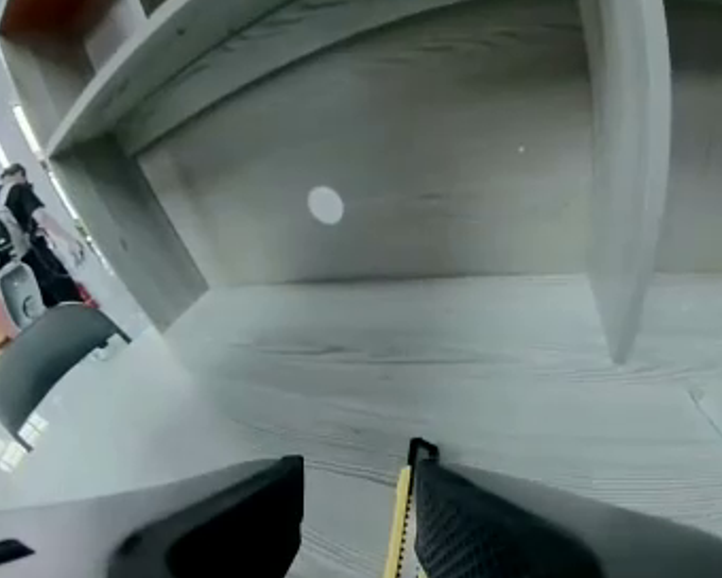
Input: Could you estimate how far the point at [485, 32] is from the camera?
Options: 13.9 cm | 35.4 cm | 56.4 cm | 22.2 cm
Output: 22.2 cm
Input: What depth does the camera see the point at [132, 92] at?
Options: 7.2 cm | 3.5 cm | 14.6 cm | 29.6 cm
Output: 29.6 cm
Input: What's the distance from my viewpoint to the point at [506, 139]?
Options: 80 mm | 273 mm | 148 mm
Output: 273 mm
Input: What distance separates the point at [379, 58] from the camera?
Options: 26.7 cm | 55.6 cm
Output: 26.7 cm
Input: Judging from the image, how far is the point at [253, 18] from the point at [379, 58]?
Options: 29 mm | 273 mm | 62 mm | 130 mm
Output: 130 mm
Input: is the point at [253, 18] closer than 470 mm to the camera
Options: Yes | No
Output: Yes
